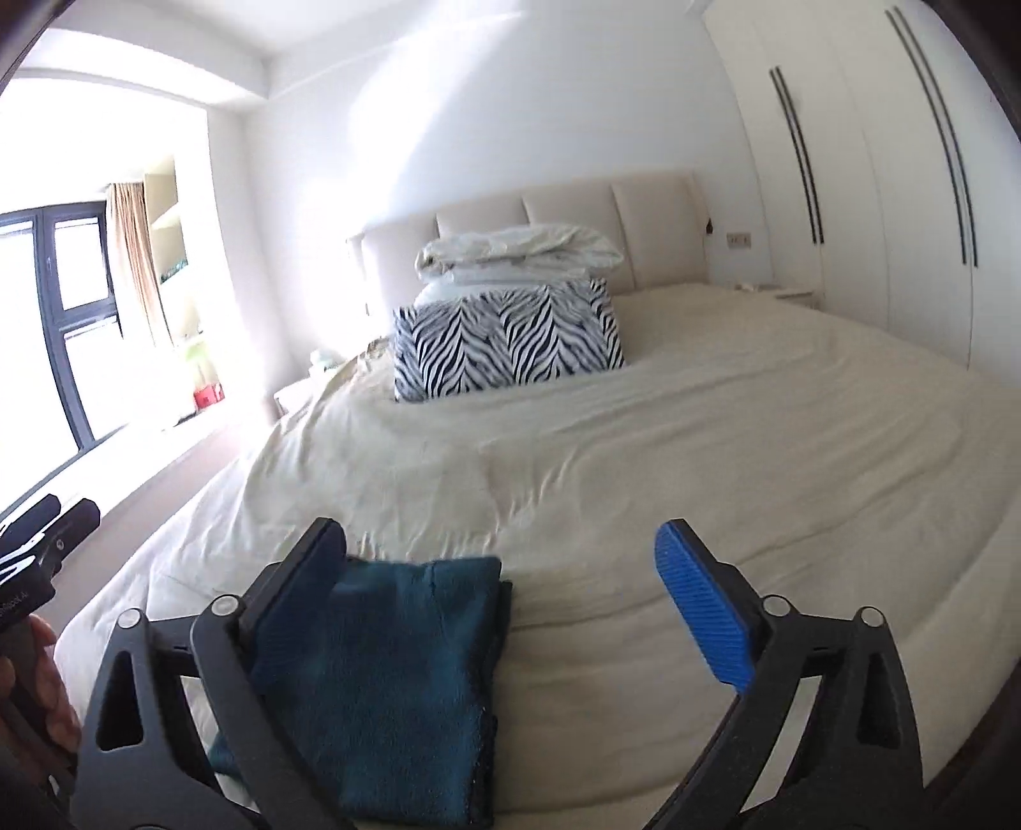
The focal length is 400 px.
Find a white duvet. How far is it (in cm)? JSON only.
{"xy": [838, 462], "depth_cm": 39.9}
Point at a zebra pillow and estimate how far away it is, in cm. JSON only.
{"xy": [544, 332], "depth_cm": 100.0}
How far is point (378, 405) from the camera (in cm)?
106.2
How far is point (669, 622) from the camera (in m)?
0.293
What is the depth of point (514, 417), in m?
0.794
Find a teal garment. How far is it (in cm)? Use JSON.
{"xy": [381, 696], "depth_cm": 23.8}
